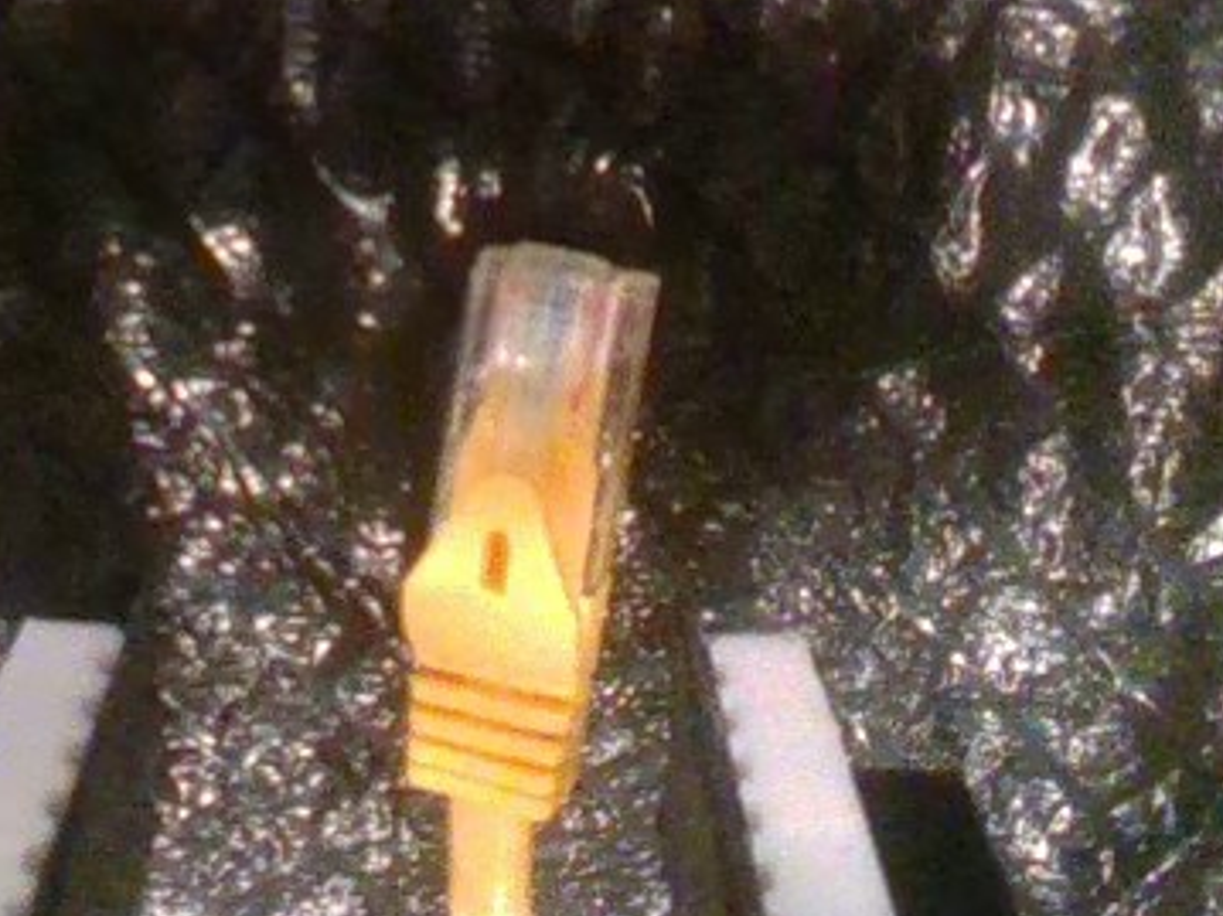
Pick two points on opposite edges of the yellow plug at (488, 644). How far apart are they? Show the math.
Real size ≈ 1.3 cm
Opposite edges: (406, 630), (594, 663)
Size in pixels = √((594 - 406)² + (663 - 630)²) = 191 px
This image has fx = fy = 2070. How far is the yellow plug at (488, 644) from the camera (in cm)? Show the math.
Distance from the camera = focal length · real size / size in pixels = 2070 · 1.3 / 191 = 14.1 cm
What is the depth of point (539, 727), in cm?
13.8
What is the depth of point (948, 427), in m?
0.151
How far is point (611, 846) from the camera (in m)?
0.162
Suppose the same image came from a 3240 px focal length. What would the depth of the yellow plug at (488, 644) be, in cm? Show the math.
Distance from the camera = focal length · real size / size in pixels = 3240 · 1.3 / 191 = 22.1 cm
